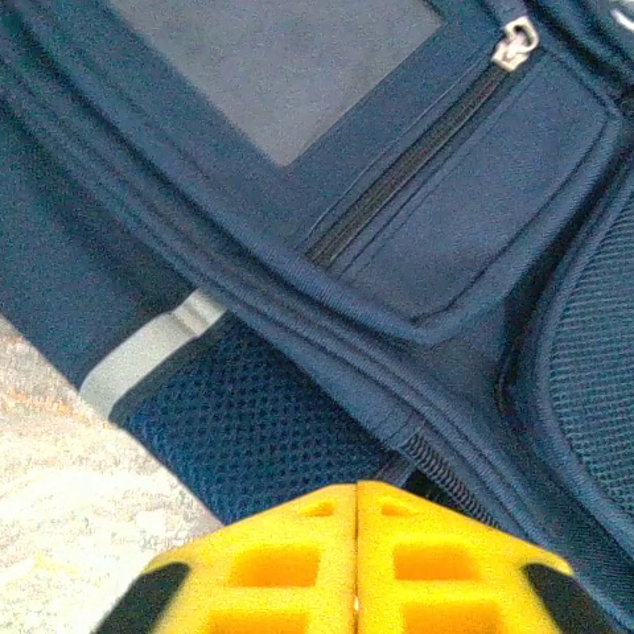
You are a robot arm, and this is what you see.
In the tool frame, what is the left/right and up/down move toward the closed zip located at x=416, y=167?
right 17 mm, then up 46 mm
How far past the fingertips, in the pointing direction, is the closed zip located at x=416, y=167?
86 mm
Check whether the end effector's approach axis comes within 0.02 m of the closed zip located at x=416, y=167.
no
